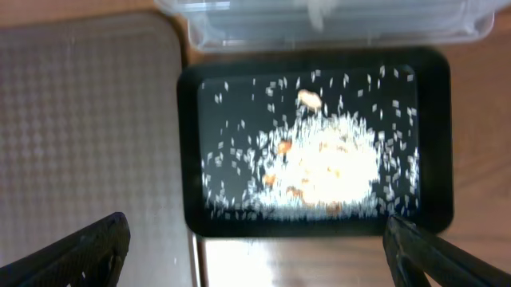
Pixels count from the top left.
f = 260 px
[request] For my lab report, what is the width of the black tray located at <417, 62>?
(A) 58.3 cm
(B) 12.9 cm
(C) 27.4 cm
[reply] C
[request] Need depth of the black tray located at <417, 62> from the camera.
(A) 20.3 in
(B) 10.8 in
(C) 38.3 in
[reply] B
